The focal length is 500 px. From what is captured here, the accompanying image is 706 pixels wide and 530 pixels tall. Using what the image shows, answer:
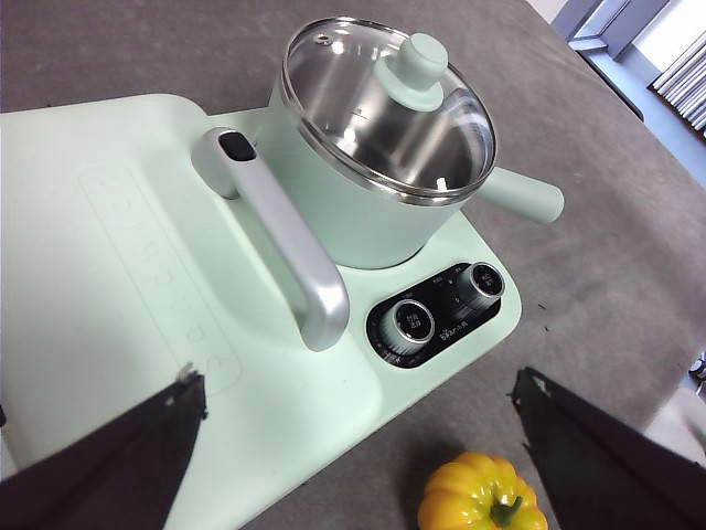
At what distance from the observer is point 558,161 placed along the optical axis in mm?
665

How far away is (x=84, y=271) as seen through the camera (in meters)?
0.252

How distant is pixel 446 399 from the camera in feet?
1.321

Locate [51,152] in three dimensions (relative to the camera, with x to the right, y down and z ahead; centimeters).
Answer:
(-17.2, -6.2, 27.9)

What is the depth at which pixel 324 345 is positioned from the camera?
27.6 centimetres

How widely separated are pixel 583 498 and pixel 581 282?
50.1 centimetres

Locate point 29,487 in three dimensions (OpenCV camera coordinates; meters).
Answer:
(-0.050, 0.033, 0.075)

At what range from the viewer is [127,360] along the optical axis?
0.238m

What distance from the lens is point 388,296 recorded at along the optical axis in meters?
0.361

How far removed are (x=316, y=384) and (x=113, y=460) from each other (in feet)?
0.618

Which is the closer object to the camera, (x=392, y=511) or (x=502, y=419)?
(x=392, y=511)

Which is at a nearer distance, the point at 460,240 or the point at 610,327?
the point at 460,240

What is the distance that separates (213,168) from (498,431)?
0.296m

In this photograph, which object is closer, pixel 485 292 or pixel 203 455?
pixel 203 455

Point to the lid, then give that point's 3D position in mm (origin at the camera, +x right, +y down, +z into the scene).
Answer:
[388, 105], at (17, -101, 315)

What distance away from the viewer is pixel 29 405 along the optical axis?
0.215 metres

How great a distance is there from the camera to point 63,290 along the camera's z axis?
244 mm

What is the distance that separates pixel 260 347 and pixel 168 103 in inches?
7.06
